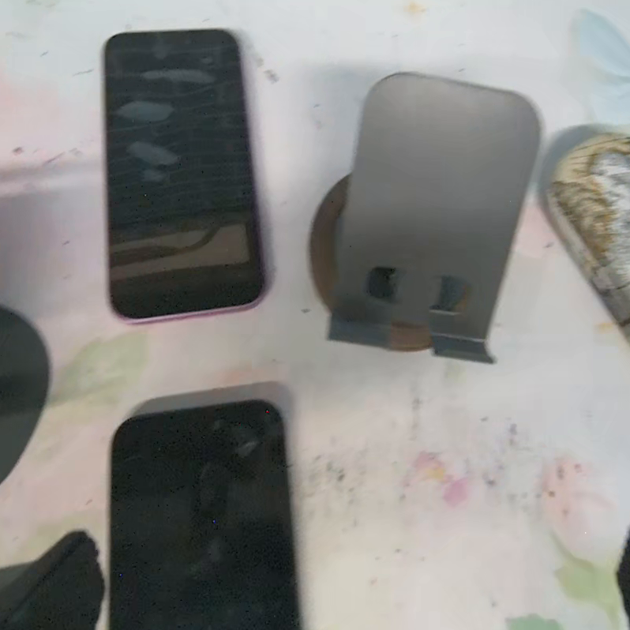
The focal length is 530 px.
1. Which side of the image, left or right, is farther from the pink-edged phone seen at (180,170)?
right
2. What sign is the pink-edged phone seen at (180,170)'s horizontal offset from centre if leftward counts as positive, negative or positive?
positive
